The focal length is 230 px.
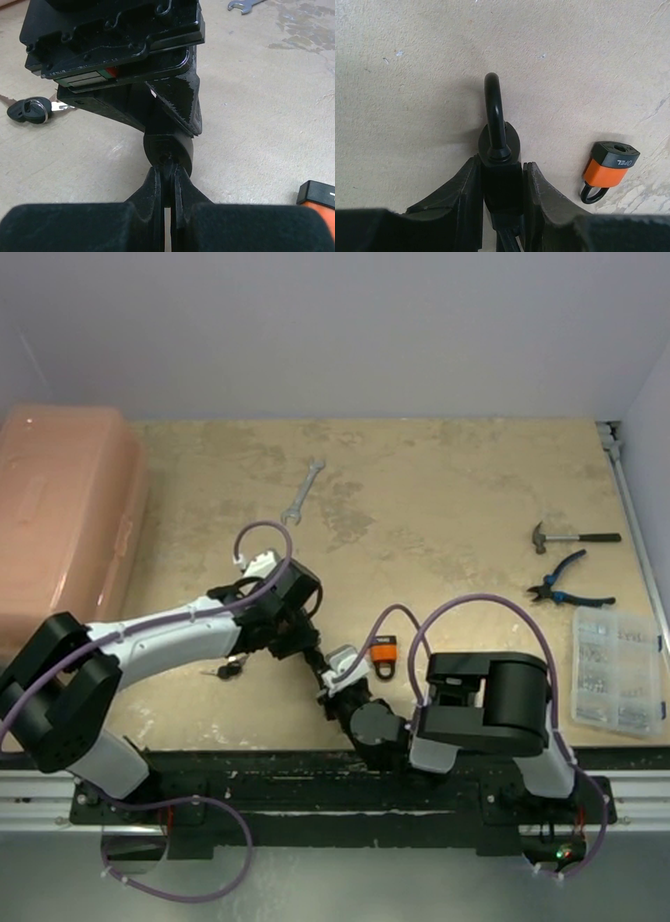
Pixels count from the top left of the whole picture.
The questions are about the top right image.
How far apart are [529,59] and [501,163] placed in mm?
77

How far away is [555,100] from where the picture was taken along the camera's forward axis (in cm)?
17.6

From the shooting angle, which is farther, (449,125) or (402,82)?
(449,125)

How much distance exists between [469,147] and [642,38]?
0.545ft

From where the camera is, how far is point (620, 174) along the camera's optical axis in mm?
209

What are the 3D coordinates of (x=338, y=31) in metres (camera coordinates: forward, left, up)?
(0.118, 0.082, 0.047)

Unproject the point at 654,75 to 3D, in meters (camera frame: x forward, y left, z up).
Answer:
(0.200, -0.142, 0.047)

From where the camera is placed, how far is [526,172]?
4.63 inches

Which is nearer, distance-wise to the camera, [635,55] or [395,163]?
[395,163]

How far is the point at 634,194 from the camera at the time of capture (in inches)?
10.78

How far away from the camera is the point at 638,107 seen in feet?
0.689

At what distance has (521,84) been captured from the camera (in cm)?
16.1

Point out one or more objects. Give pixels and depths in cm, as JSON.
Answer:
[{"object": "black padlock", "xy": [501, 154], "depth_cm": 11.9}, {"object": "orange padlock", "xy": [607, 169], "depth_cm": 20.0}]

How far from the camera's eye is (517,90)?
0.533 feet

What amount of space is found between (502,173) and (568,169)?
115 millimetres

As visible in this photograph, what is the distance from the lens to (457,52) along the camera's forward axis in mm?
139

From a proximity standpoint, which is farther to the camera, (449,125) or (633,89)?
(633,89)

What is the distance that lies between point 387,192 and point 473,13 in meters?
0.134
